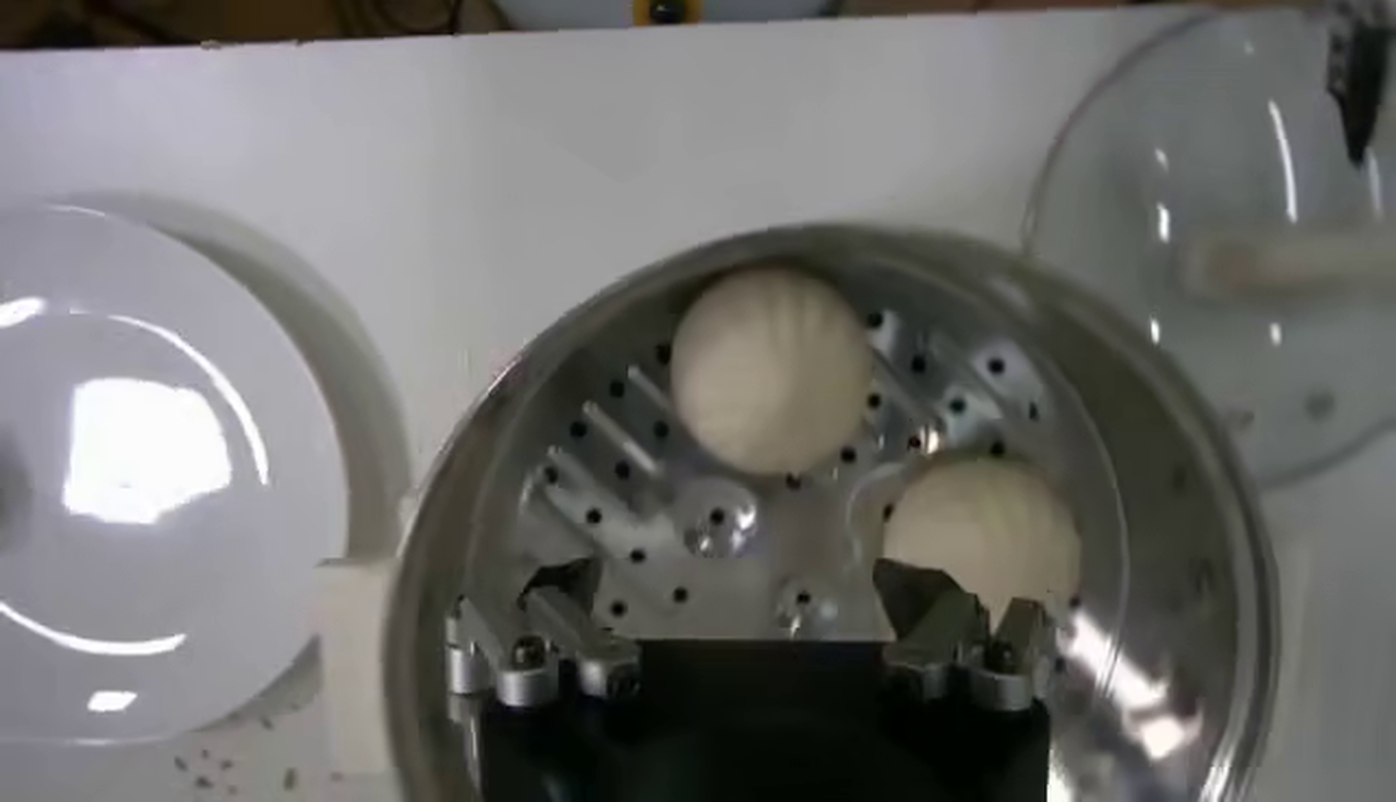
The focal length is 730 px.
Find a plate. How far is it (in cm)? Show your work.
Position in the image: (131, 467)
Endpoints: (174, 240), (174, 735)
Size in pixels = 735 - 240 = 495 px
Physical size ~ 29.7 cm
Depth = focal length * physical size / size in pixels = 730 * 29.7 / 495 = 43.8 cm
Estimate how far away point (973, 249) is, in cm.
21.4
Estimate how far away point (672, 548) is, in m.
0.302
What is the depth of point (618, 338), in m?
0.286
